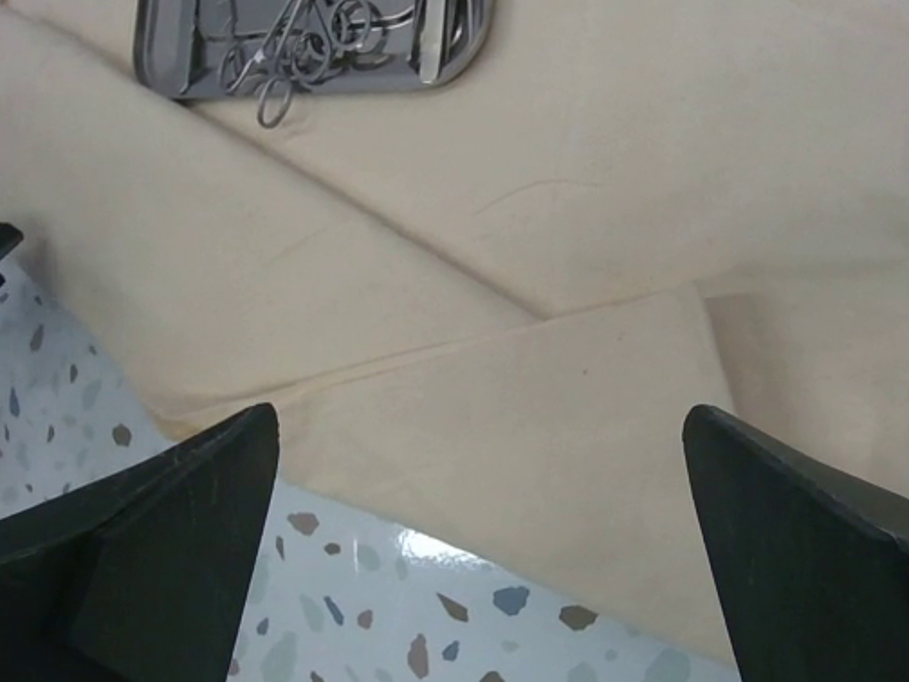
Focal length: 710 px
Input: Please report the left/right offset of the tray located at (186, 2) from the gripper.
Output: 17.5 centimeters left
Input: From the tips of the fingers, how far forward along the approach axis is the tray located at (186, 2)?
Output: 33.2 centimeters
